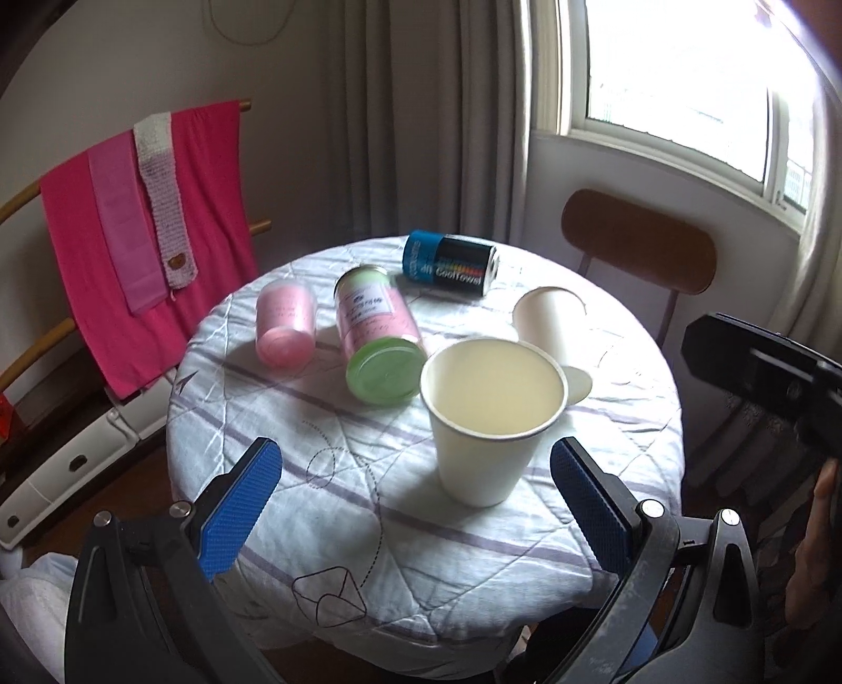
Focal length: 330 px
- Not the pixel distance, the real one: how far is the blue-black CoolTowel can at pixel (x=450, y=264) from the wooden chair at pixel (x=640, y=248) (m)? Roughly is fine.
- Approximately 0.60 m.
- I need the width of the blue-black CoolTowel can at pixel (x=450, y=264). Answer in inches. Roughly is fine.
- I'd put it at 3 in.
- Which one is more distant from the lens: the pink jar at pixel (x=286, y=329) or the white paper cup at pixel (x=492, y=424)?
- the pink jar
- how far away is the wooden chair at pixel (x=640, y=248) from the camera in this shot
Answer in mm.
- Estimated at 633 mm.
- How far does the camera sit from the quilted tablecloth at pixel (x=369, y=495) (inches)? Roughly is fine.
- Around 7 in.
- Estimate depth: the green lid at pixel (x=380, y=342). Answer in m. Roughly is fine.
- I'd say 0.22 m.
